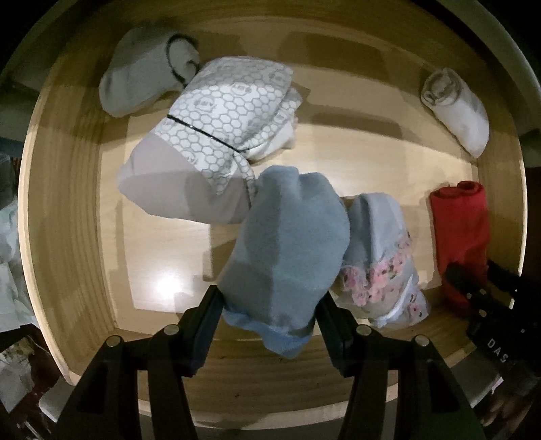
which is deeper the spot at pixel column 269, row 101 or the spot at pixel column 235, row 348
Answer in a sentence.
I think the spot at pixel column 235, row 348.
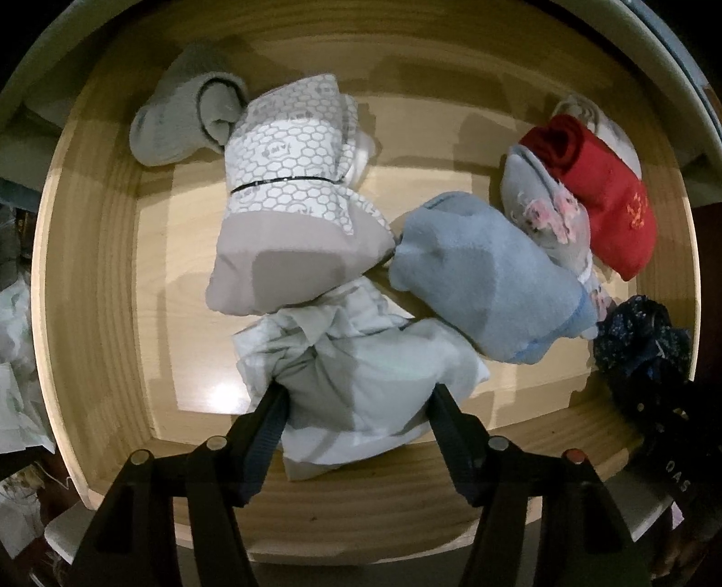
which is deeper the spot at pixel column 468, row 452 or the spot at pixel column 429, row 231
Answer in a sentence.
I think the spot at pixel column 429, row 231.
